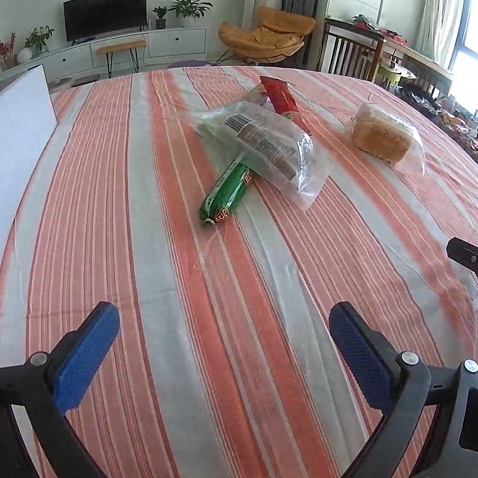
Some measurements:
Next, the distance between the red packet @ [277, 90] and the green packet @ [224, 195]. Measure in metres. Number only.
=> 0.223
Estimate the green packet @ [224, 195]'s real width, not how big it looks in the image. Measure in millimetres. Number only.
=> 21
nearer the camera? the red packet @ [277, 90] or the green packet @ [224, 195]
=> green packet
